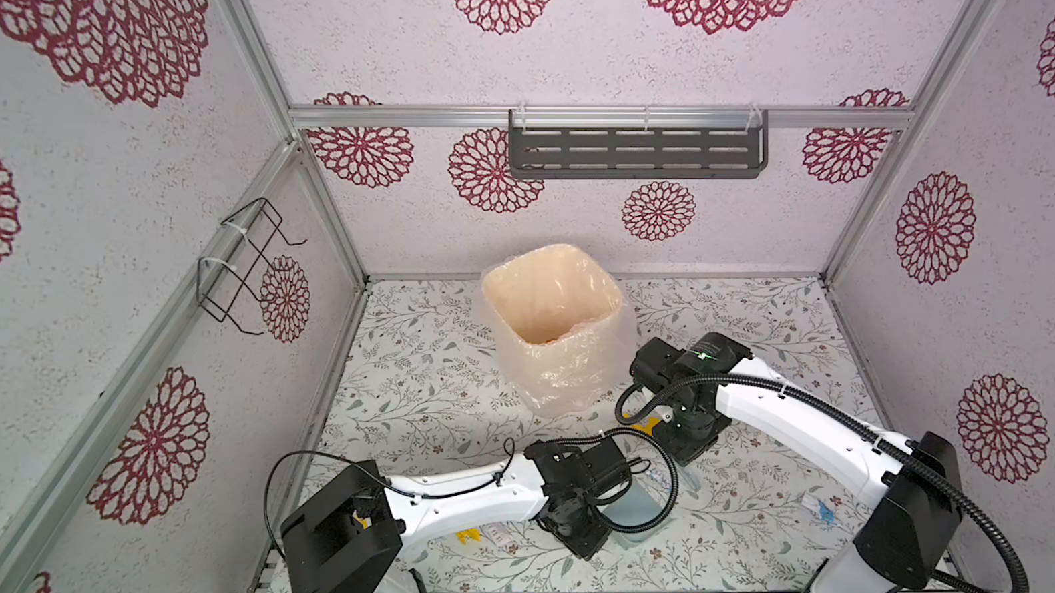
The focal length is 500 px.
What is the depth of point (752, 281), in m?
1.234
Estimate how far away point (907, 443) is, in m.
0.461
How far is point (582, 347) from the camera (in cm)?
79.6
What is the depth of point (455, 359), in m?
1.083
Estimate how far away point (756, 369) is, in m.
0.547
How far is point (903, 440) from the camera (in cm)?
46.4
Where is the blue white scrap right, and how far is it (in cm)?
(814, 504), 86.9 cm
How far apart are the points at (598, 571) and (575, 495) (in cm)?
30.6
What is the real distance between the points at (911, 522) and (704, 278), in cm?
86.6
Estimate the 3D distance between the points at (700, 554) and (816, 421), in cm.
45.0
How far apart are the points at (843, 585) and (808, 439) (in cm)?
24.0
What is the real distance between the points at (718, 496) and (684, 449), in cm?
26.2
